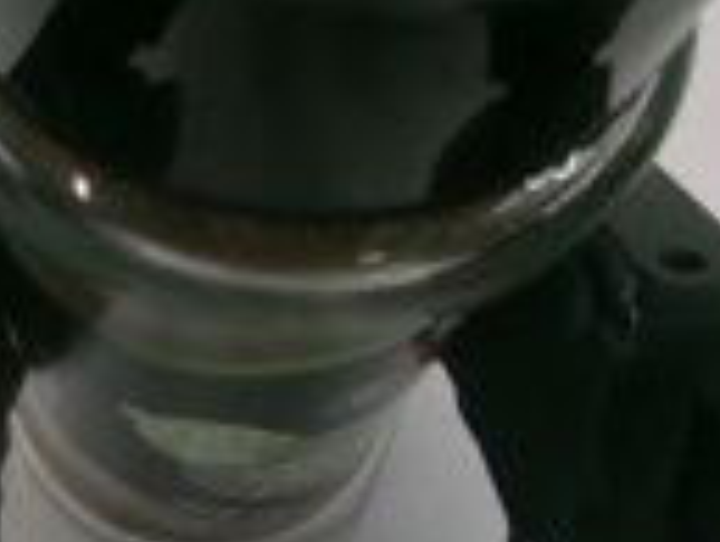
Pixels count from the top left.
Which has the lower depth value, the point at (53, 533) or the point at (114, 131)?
point at (114, 131)
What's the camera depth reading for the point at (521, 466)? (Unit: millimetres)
83
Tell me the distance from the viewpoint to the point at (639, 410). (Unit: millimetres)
72
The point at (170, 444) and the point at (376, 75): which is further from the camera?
point at (170, 444)
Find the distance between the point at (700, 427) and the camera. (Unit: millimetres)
72
